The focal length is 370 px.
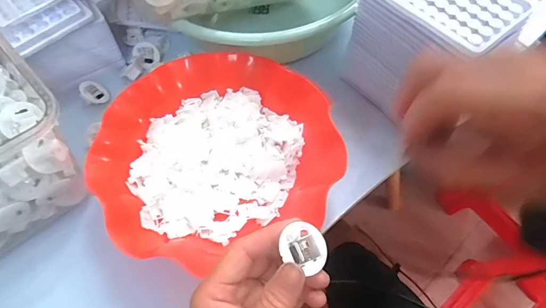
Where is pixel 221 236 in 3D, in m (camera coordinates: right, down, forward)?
(-0.048, 0.078, 0.346)

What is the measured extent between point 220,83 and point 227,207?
0.135m

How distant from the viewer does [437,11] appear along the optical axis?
323 mm

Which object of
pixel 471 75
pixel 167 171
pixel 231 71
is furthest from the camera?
pixel 231 71

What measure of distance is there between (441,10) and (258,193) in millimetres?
241

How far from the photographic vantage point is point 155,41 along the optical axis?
48.1cm

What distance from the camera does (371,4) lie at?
354 mm

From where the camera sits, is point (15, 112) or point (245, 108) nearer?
point (15, 112)

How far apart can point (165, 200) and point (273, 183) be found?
0.109 metres

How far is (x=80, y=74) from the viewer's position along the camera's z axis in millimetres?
434

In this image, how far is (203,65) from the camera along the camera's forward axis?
1.278ft

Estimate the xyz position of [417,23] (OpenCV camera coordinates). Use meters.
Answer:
(0.128, -0.116, 0.325)

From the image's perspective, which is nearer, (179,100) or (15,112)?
(15,112)

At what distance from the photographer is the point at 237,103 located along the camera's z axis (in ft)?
1.285

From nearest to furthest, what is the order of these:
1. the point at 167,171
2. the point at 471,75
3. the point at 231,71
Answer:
the point at 471,75
the point at 167,171
the point at 231,71

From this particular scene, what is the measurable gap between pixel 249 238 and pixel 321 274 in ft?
0.168

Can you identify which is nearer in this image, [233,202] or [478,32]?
[478,32]

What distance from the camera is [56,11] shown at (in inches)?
15.19

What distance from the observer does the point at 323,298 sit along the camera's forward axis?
9.11 inches

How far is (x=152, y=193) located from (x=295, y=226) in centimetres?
17.2

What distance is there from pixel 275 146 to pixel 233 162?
50mm

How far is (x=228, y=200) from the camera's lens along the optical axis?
37.2cm

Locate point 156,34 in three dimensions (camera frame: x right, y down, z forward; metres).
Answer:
(-0.152, -0.156, 0.480)
